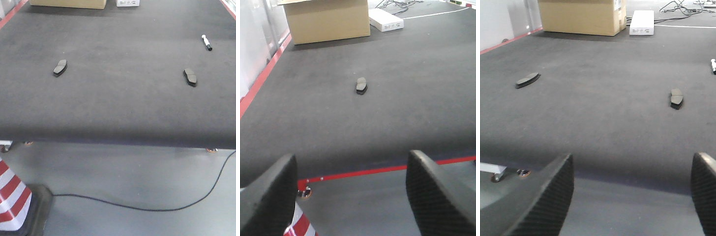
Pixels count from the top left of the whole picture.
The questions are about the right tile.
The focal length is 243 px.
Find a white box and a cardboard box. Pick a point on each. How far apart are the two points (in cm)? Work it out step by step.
White box: at (641, 22), depth ~ 148.6 cm
Cardboard box: at (581, 15), depth ~ 136.3 cm
Offset across the image ~ 34.4 cm
Depth offset = 148.6 - 136.3 = 12.3 cm
Distance = sqrt(offset across the image**2 + depth offset**2) = sqrt(34.4**2 + 12.3**2) = 36.5 cm
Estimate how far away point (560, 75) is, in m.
0.887
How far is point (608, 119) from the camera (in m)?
0.625
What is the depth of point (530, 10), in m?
1.521
